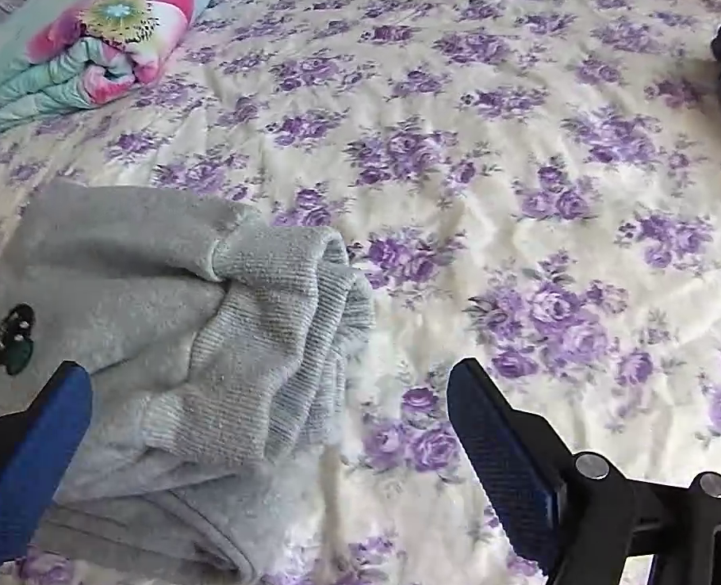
Estimate depth: the surface at <540, 407>. [m]
0.202
How far is the surface at <335, 486> to the surface at <562, 366>? [m]
0.114
How far off is the surface at <562, 366> from whoever took this picture? [m]
0.213
how far the surface at <245, 183> from the surface at <400, 343>
[m]
0.181
I want to know how far the surface at <245, 183> is from the camera. [m]
0.344
Which has more distance from the camera: the surface at <450, 209> or the surface at <335, 486>?
surface at <450, 209>
What depth would a depth sensor at the camera report for the surface at <670, 171>? [m]
0.270
